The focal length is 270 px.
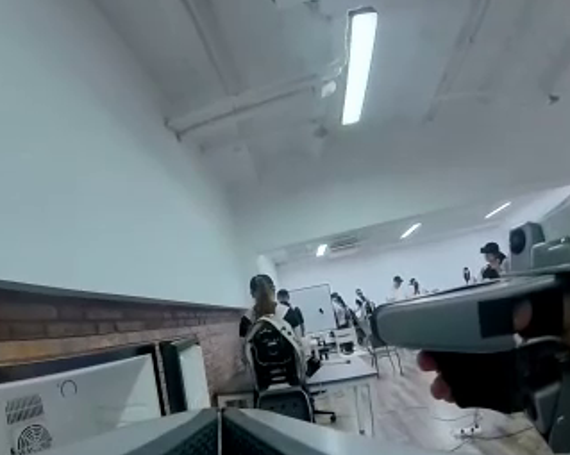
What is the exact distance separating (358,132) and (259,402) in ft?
11.01

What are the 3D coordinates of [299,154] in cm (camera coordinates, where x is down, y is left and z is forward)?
(-93.8, -19.5, 355.7)

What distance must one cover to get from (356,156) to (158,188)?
273.2 cm

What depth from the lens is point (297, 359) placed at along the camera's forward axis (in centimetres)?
142.9

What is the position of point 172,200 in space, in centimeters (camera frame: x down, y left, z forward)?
(-18.7, 69.3, 161.0)

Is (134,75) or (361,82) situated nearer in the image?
(134,75)

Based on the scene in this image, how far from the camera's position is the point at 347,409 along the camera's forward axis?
8.879 feet

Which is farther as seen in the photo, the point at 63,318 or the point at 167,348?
the point at 63,318

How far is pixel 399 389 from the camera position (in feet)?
10.42

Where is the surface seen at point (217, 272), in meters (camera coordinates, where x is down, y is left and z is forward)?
(0.369, 0.564, 2.199)

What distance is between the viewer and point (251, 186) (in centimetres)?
355.0

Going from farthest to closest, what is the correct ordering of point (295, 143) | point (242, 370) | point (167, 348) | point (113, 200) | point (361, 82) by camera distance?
point (295, 143)
point (242, 370)
point (361, 82)
point (113, 200)
point (167, 348)

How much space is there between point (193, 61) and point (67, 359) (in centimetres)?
215.9

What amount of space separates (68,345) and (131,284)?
34.8 centimetres

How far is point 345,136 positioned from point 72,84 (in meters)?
3.24

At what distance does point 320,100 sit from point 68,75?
2157 mm

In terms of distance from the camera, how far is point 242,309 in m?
2.84

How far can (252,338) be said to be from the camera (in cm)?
146.2

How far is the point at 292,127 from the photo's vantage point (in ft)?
9.19

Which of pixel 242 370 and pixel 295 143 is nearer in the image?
pixel 242 370

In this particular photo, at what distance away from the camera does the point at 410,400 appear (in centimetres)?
275.9

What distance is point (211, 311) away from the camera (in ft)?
7.25

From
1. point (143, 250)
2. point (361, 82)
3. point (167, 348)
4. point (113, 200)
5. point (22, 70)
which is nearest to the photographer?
point (167, 348)
